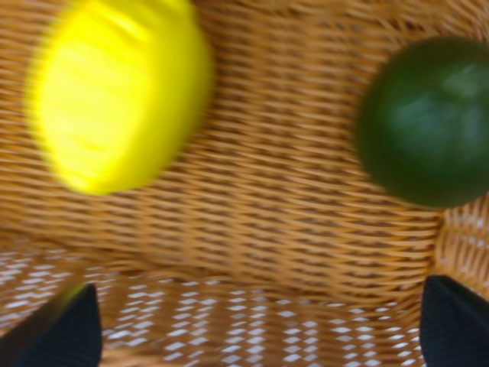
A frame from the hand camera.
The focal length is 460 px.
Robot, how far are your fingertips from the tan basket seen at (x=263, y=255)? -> Roughly 11.4 centimetres
